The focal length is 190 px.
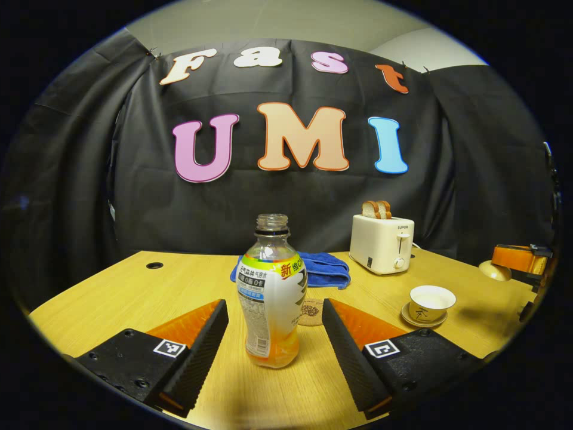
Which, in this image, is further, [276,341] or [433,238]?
[433,238]

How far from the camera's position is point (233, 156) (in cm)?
61.3

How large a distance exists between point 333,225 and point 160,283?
586 mm

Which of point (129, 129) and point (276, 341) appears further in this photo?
point (129, 129)

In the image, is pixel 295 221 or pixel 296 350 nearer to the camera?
pixel 296 350

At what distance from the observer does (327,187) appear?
65.6 centimetres

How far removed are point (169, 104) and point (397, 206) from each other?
1078 millimetres

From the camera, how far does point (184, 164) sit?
1.954 ft

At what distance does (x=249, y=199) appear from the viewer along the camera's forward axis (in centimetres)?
63.8

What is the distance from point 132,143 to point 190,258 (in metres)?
0.58

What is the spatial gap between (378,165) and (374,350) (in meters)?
0.76

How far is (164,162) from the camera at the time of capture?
579mm

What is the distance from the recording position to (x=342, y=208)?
26.82 inches

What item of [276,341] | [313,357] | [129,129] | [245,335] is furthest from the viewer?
[129,129]

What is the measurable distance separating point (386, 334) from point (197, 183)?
0.68 metres

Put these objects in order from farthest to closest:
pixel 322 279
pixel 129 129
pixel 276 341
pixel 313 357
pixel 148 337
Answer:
1. pixel 129 129
2. pixel 322 279
3. pixel 313 357
4. pixel 276 341
5. pixel 148 337

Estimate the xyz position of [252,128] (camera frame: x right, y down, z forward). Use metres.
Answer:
(-0.117, -0.352, 0.613)

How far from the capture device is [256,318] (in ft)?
0.41

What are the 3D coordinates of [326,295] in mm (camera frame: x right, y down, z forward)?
(78, 175, 331)

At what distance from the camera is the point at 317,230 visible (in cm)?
67.7

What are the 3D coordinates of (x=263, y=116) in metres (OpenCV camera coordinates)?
(-0.080, -0.410, 0.613)

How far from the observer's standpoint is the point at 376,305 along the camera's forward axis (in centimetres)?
28.1

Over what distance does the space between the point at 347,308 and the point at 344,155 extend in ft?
2.15
